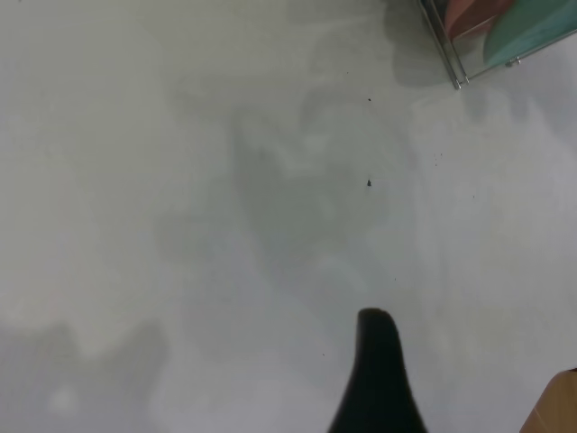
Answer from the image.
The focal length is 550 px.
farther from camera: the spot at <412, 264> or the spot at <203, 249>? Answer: the spot at <412, 264>
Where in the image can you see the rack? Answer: <448, 54>
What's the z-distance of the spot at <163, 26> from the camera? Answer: around 33.3 cm
